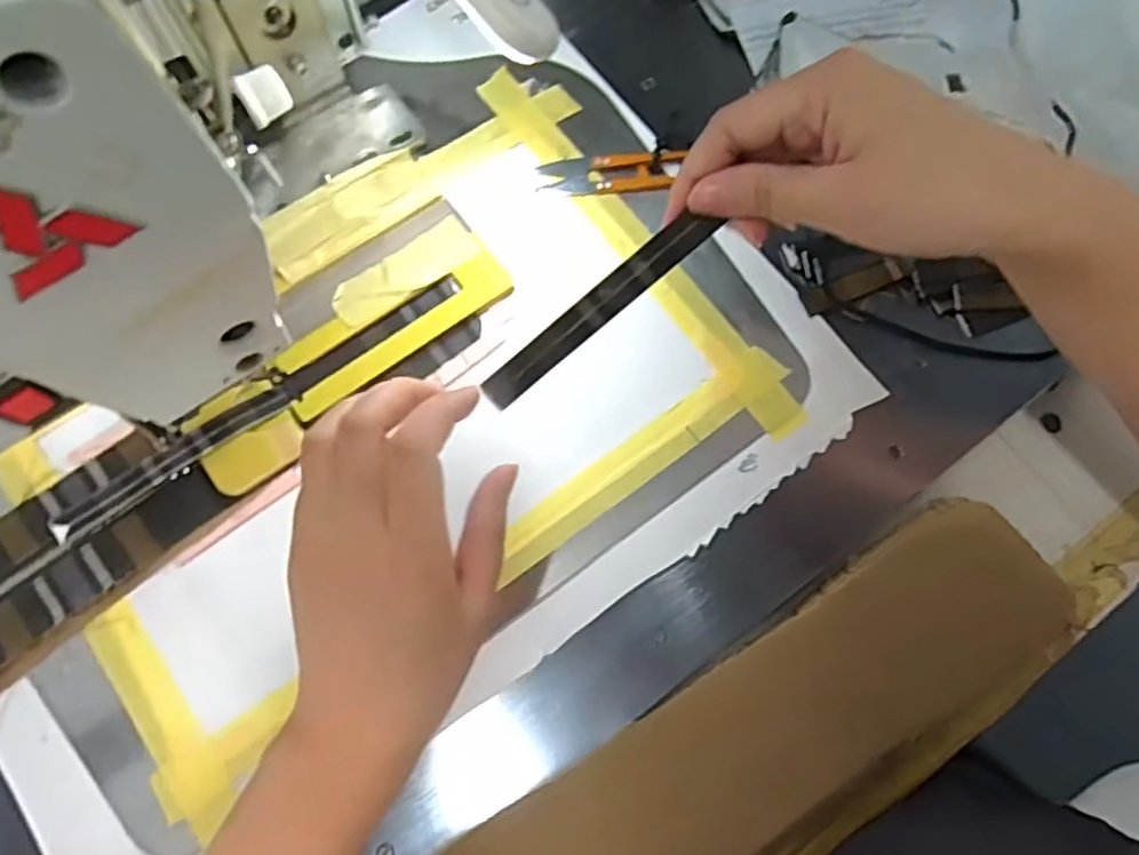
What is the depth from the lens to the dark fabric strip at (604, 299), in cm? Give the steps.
Edge pixels: (488, 399), (706, 216)
True size across the line of sight ~ 11.8 cm
Size in the image = sqrt((706 - 488)**2 + (399 - 216)**2) = 285 px
Focal length ~ 720 px
Distance from the camera = focal length * true size / size in the image = 720 * 11.8 / 285 = 29.8 cm
